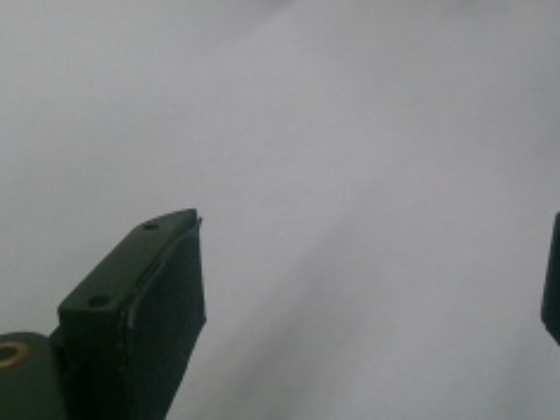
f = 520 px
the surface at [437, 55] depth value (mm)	222
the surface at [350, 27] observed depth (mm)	226
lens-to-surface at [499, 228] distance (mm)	180
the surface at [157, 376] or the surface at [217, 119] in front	surface at [157, 376]
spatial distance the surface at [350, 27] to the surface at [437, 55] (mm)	40
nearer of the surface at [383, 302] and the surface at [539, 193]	surface at [383, 302]
